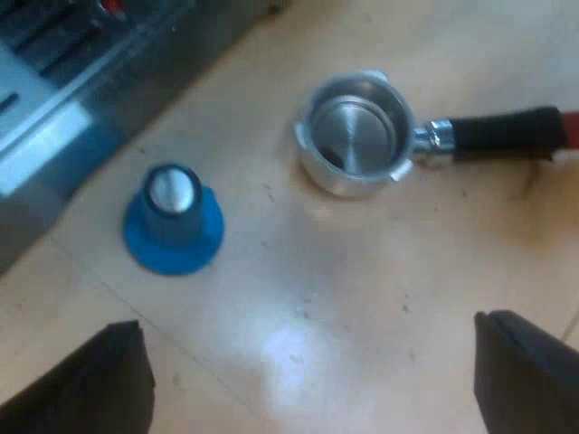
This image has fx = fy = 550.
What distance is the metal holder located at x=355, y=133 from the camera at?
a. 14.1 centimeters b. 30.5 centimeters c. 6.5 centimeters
b
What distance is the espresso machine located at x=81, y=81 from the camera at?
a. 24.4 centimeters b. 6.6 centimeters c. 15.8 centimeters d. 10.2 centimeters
a
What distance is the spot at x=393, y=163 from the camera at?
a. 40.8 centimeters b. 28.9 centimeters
b
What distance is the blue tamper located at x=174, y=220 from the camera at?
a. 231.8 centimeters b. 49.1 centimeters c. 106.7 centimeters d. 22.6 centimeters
d
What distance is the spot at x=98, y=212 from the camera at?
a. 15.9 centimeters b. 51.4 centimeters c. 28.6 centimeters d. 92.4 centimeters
c
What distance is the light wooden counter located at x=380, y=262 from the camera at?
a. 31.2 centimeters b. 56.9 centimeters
a
